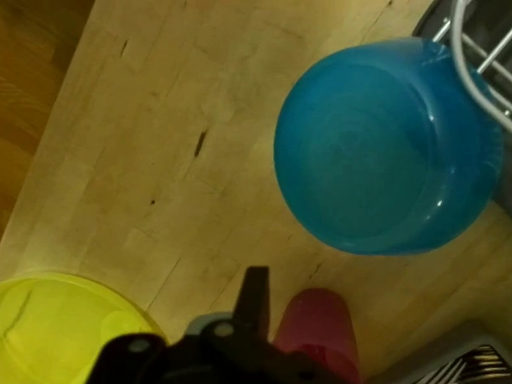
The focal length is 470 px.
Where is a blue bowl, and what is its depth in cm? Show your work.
Location: (388, 142)
Opposite edges: (323, 59), (444, 243)
Size in the image = √((444 - 323)² + (243 - 59)²) = 220 px
Physical size ≈ 10.5 cm
Distance = focal length · physical size / size in the image = 470 · 10.5 / 220 = 22.4 cm
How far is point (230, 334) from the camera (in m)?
0.113
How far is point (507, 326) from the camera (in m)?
0.406
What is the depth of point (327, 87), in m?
0.214
